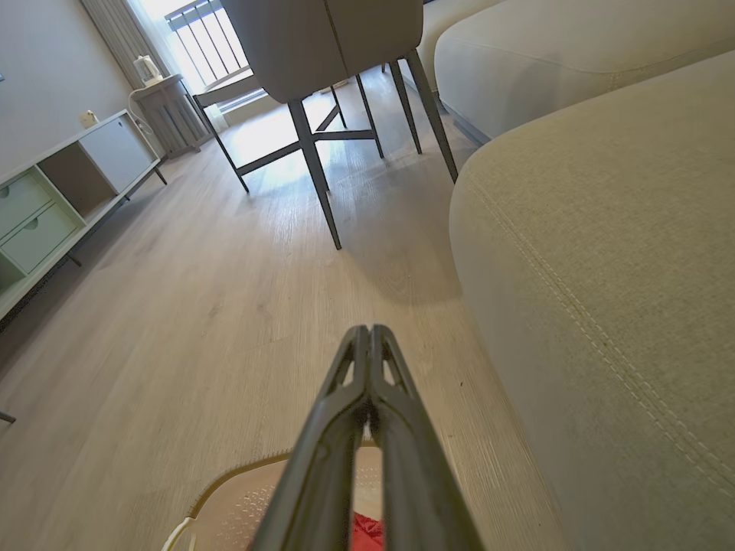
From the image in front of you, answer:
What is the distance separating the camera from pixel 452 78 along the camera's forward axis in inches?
49.38

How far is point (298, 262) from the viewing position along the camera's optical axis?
113.0cm

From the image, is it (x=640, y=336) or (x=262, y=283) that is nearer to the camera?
(x=640, y=336)

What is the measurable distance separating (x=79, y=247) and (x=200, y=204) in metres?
0.86

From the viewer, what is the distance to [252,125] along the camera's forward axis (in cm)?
317.3

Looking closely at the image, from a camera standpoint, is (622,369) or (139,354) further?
(139,354)

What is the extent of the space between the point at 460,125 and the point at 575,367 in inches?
55.49

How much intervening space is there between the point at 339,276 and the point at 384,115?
4.206 feet

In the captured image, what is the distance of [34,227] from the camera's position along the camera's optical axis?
1.52 metres

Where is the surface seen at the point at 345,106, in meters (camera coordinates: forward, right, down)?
(2.174, -0.125, -0.976)

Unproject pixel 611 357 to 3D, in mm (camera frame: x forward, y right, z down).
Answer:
(222, 144, 48)

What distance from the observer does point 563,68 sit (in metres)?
0.64

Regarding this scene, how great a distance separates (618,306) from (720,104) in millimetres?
244

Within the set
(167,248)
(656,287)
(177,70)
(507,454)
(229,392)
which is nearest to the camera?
(656,287)

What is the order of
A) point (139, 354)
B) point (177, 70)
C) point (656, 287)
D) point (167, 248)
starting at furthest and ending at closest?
1. point (177, 70)
2. point (167, 248)
3. point (139, 354)
4. point (656, 287)

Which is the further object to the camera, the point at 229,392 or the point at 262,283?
the point at 262,283

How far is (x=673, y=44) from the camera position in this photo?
0.53m

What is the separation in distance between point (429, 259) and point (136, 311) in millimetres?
1011

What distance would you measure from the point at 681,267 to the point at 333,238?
988 mm

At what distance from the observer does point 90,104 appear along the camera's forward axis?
2577 mm

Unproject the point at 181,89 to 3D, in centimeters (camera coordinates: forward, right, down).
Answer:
(296.5, -147.5, -147.9)

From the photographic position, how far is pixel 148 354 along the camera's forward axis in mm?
1037

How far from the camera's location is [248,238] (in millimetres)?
1390
